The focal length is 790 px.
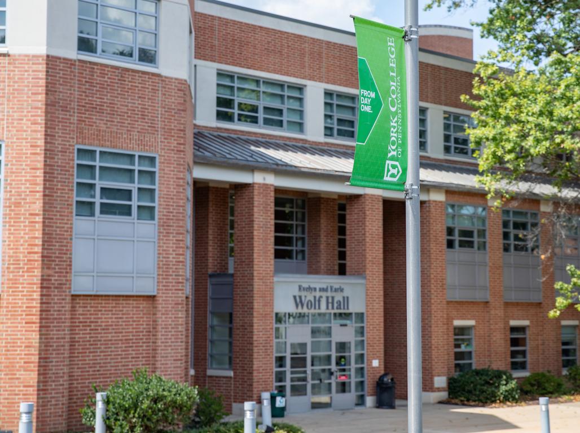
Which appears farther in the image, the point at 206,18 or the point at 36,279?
the point at 206,18

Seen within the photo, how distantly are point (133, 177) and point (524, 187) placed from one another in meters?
16.4

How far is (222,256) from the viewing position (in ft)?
75.0

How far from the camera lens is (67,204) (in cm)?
1541

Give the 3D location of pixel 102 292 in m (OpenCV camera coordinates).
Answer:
(-3.75, 1.53, 15.71)

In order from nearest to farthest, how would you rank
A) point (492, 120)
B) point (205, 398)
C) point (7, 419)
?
point (7, 419)
point (205, 398)
point (492, 120)

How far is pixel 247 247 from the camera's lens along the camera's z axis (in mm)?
21344

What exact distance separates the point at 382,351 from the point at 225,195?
6.63 m

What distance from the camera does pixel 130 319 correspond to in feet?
52.8

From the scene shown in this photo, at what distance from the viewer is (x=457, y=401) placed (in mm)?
24312

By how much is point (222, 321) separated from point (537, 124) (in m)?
9.95

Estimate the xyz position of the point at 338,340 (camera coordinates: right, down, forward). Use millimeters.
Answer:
(1395, 3599, 22750)

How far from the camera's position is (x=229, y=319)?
22.0 metres

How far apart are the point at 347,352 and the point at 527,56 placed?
9.74 m

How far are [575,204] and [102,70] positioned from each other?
18504mm

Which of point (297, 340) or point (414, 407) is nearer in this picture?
point (414, 407)

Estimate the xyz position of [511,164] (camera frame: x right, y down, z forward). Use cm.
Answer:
(590, -139, 2097)

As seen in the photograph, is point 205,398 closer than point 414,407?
No

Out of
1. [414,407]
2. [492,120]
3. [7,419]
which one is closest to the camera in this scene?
[414,407]

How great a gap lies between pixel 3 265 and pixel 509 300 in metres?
18.2

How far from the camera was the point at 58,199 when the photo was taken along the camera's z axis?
602 inches

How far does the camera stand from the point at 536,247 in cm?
2820

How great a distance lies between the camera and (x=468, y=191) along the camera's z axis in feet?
86.3
